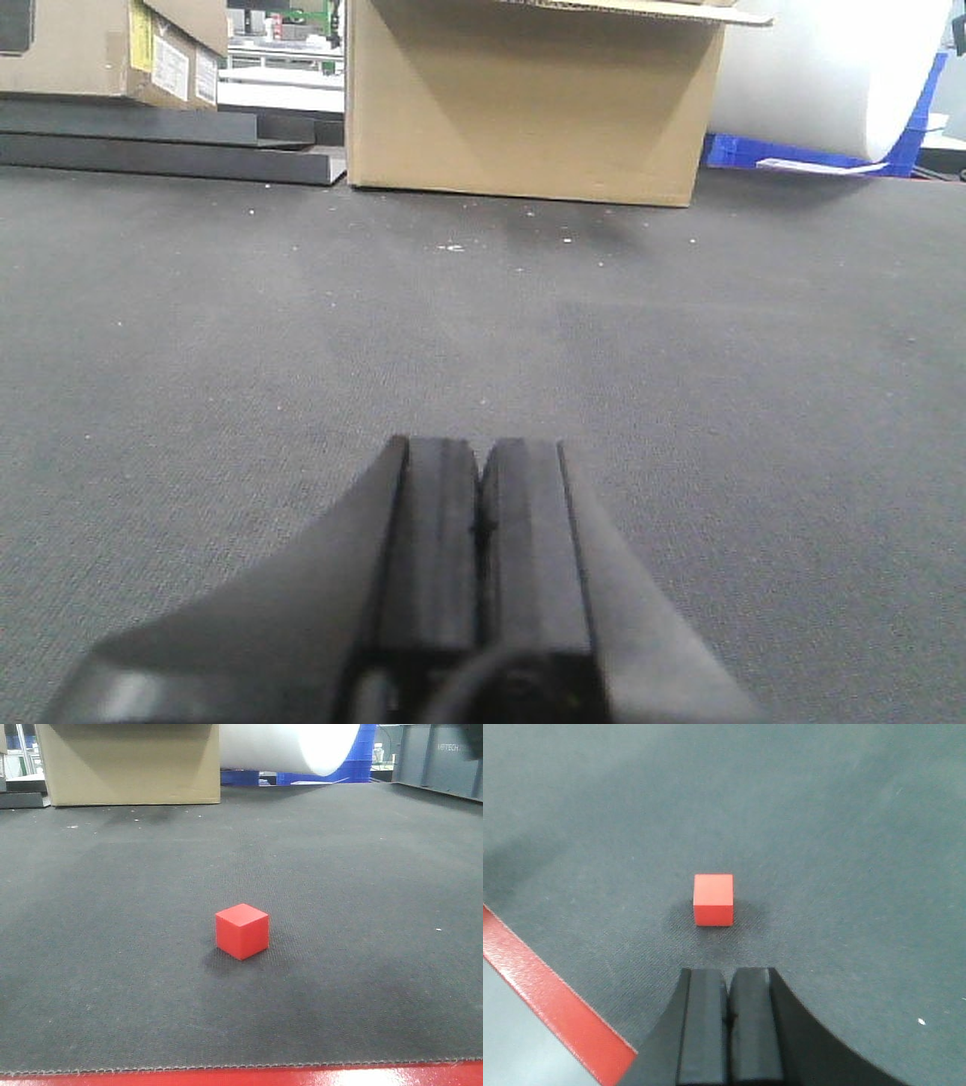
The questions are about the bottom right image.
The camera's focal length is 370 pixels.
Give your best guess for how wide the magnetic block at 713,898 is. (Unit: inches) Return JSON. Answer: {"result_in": 1.4}
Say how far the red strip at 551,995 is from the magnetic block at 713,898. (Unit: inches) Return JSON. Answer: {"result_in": 6.1}
